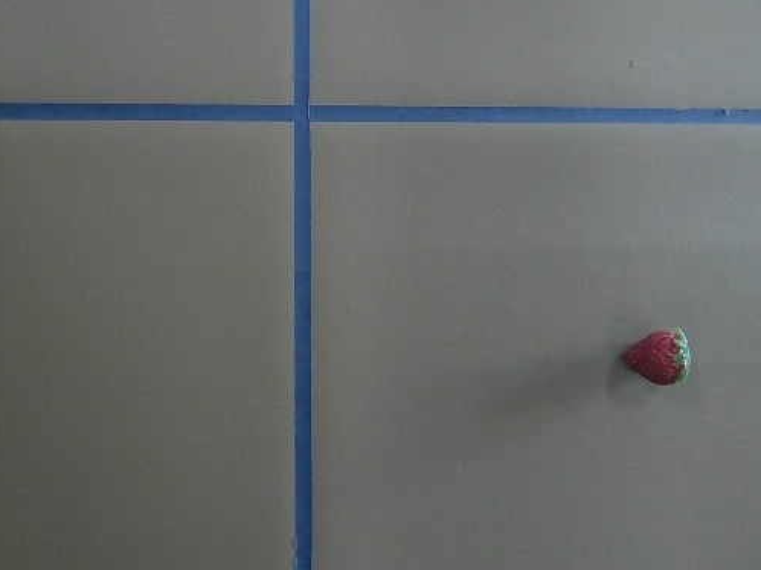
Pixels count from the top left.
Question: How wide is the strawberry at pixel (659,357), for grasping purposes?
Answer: 3.6 cm

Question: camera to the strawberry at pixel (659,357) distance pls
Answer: 41.0 cm

